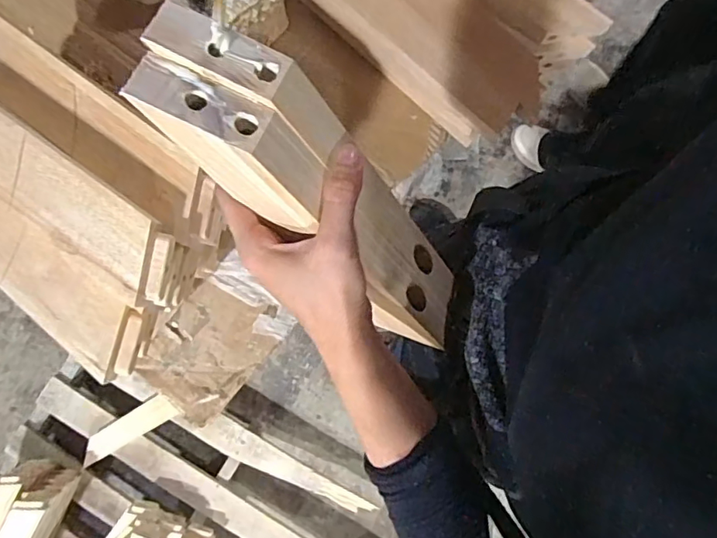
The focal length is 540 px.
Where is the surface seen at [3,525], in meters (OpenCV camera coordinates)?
(-0.745, 0.539, 1.106)

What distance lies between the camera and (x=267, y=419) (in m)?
1.37

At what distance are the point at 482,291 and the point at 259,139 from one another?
19.7 centimetres

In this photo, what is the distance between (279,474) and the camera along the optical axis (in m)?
1.27

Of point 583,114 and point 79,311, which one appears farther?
point 583,114

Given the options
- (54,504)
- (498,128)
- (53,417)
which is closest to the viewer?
(498,128)

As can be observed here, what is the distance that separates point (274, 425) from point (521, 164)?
930 mm

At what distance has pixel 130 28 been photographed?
0.69 m

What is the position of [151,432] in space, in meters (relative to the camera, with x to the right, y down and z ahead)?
(-0.497, 0.392, 1.273)

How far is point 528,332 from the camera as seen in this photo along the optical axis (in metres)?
0.31

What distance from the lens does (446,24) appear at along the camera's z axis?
618 mm

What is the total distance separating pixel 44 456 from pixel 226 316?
84.1 centimetres

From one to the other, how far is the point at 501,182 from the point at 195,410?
40.65 inches

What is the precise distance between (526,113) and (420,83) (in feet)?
0.43

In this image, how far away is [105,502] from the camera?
1239 mm

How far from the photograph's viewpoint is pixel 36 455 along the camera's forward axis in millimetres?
1211

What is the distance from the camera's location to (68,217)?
1.342ft

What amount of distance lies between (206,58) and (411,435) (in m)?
0.25

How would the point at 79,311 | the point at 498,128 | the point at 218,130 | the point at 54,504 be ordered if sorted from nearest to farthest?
the point at 218,130 → the point at 79,311 → the point at 498,128 → the point at 54,504

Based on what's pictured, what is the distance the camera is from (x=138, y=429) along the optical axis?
1.25 m

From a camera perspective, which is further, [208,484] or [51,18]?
[208,484]

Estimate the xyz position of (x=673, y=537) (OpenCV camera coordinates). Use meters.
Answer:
(0.103, 0.088, 0.177)

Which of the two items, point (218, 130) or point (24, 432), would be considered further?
point (24, 432)
